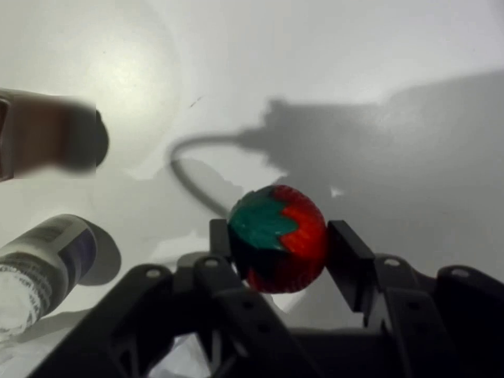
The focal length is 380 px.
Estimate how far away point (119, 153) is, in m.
0.267
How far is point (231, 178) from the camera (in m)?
0.267
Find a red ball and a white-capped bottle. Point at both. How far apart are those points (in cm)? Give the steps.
Red ball: at (304, 225), depth: about 15.2 cm
White-capped bottle: at (33, 273), depth: about 19.9 cm
Gap across the image: about 13.1 cm
Depth gap = 19.9 - 15.2 = 4.7 cm
Total distance = sqrt(gap across the image^2 + depth gap^2) = sqrt(13.1^2 + 4.7^2) = 13.9 cm
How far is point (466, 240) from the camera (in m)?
0.269
